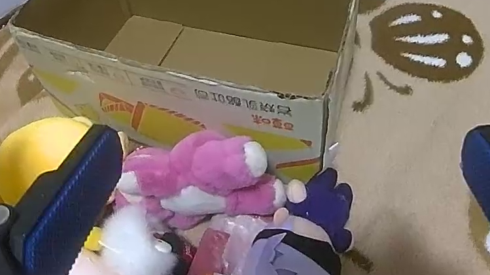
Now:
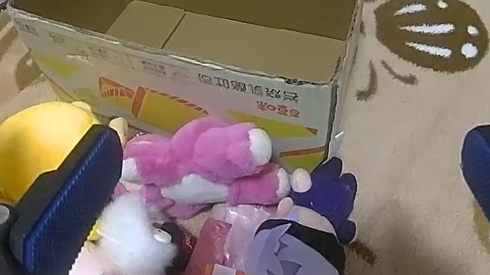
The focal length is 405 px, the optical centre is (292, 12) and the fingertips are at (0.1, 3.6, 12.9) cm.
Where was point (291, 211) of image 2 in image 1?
[287, 221]
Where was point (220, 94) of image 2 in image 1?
[216, 108]
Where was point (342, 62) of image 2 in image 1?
[334, 75]
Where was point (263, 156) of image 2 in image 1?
[258, 168]
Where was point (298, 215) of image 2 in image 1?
[294, 224]
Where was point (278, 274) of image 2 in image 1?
out of view
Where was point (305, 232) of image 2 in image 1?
[300, 240]
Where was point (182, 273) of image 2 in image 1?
out of view
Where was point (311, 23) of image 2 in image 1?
[306, 37]
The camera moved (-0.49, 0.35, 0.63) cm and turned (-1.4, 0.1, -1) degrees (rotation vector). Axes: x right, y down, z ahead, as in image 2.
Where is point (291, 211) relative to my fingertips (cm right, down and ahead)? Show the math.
Same point in image 1: (287, 221)
Lens distortion: too large to triangulate
Depth by eye ≈ 19.6 cm
Right of the camera ≈ -0.1 cm
Down from the camera ≈ 10.6 cm
Offset = (right, down, depth) - fingertips = (-0.1, 10.6, 19.6) - (0.1, 3.6, 12.9) = (-0.2, 7.0, 6.7) cm
Would closing now pinch that exact spot? no
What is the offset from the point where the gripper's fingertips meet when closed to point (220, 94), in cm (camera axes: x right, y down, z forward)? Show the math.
Same point in image 1: (216, 108)
Lens distortion: small
With the camera's turn undone = (216, 108) rotated by (1.4, -0.1, 1) degrees = (214, 96)
Parallax in x = 214 - 220 = -6 px, too small to triangulate
Depth by eye ≈ 22.5 cm
Right of the camera ≈ -4.1 cm
Down from the camera ≈ 4.7 cm
Offset = (right, down, depth) - fingertips = (-4.1, 4.7, 22.5) - (0.1, 3.6, 12.9) = (-4.2, 1.1, 9.6) cm
Would closing now pinch that exact spot? no
